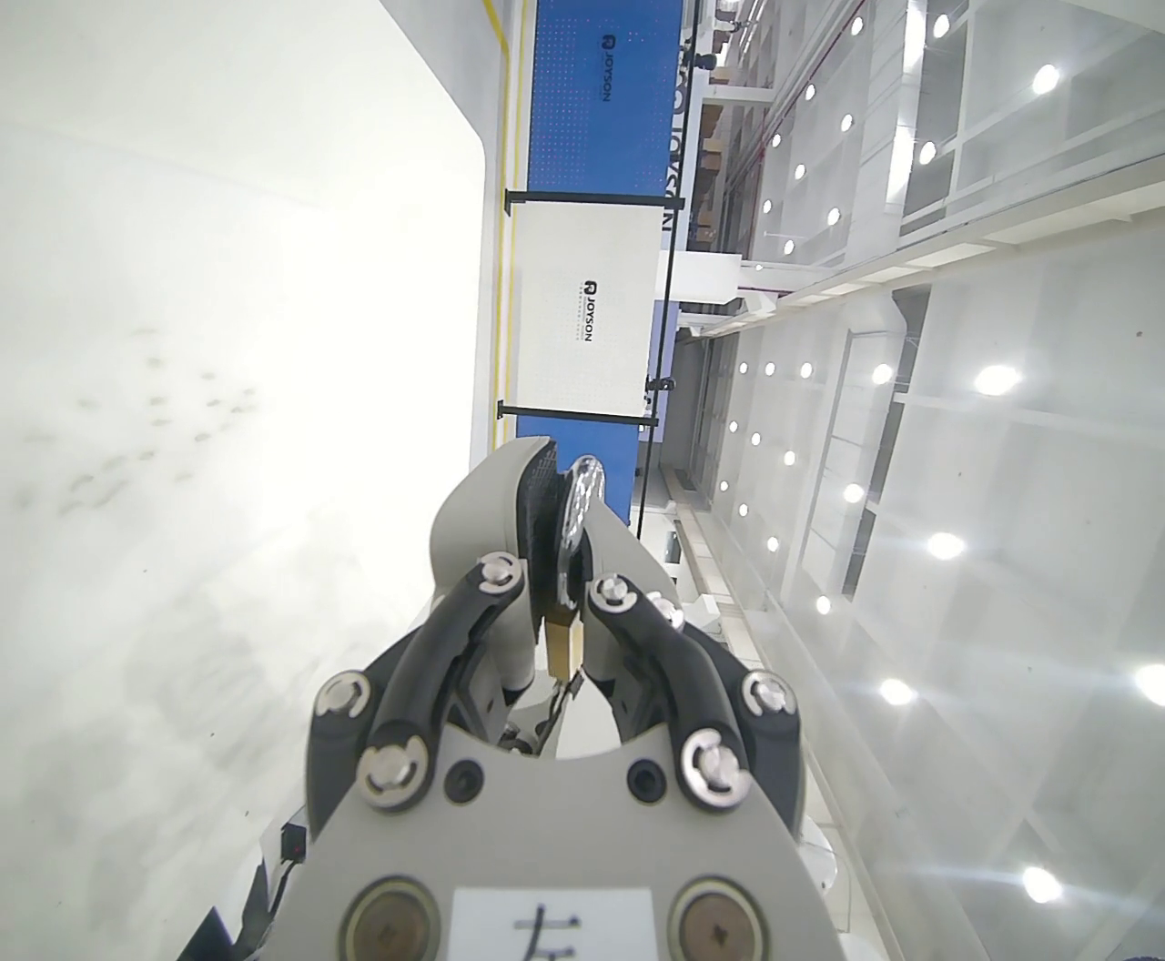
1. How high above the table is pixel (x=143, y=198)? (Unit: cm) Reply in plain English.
Relative to the table, the height of pixel (x=143, y=198) is 0.0 cm.
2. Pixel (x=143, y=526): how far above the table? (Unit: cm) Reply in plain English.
Pixel (x=143, y=526) is 0.0 cm above the table.
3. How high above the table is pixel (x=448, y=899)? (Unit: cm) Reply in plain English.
Relative to the table, the height of pixel (x=448, y=899) is 19.3 cm.
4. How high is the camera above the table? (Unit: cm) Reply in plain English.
The camera is 20.3 cm above the table.
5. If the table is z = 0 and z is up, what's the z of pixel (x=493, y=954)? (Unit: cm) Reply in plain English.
Pixel (x=493, y=954) is 20.0 cm above the table.
